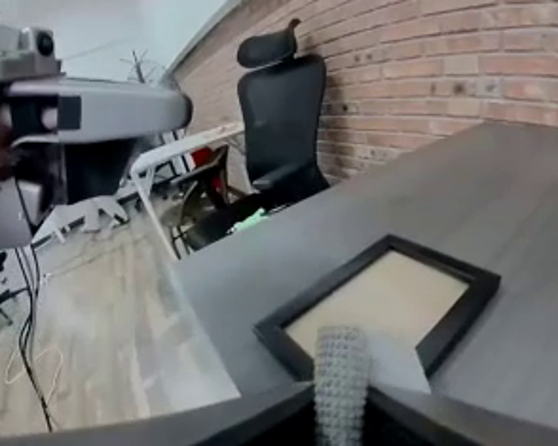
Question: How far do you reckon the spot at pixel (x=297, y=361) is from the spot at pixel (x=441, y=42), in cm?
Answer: It comes to 89.2 cm.

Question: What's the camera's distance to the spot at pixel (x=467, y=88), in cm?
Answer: Estimated at 64.6 cm.

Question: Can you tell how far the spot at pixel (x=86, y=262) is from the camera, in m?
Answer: The camera is 2.665 m from the spot at pixel (x=86, y=262).

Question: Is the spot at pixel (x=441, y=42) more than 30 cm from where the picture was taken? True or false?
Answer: true

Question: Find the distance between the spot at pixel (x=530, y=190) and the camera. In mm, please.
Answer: Roughly 280 mm from the viewpoint.

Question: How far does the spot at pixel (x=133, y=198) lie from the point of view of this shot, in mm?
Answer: The spot at pixel (x=133, y=198) sits about 4198 mm away.

